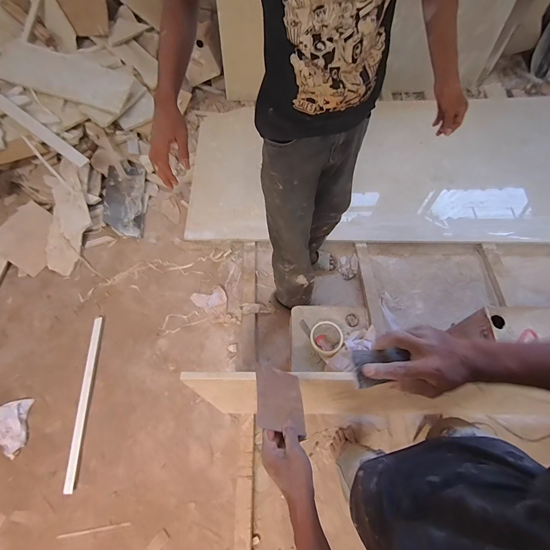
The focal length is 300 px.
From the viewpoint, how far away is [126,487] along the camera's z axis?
1158 mm

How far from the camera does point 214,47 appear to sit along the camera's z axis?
181.6 cm

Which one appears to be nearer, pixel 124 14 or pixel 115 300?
pixel 115 300

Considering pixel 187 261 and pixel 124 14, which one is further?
pixel 124 14

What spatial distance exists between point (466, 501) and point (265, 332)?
1129 millimetres

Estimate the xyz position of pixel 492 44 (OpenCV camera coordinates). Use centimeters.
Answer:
(134.6, -142.8, 186.9)

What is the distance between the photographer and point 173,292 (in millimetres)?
1495

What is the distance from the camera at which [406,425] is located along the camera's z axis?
1.214 meters

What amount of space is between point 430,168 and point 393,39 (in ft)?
2.642

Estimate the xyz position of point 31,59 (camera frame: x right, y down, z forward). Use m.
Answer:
(-1.250, -1.108, 1.546)

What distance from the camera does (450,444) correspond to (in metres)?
0.602

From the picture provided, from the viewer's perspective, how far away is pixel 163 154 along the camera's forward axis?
579 millimetres

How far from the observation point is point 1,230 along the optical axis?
1.491 meters

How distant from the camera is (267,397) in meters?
0.539

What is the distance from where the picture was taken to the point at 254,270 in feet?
4.911

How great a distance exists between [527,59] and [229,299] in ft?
8.039

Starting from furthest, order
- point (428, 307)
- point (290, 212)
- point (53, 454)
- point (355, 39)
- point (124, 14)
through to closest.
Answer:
1. point (124, 14)
2. point (428, 307)
3. point (53, 454)
4. point (290, 212)
5. point (355, 39)

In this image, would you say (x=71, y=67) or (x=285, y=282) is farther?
(x=71, y=67)

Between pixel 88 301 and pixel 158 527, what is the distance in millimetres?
980

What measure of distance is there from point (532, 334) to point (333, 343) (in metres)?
0.594

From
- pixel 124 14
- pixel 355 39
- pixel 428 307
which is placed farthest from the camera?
pixel 124 14

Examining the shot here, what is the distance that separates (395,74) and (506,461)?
2125mm

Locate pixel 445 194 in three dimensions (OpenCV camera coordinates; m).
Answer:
(0.929, -0.441, 1.648)
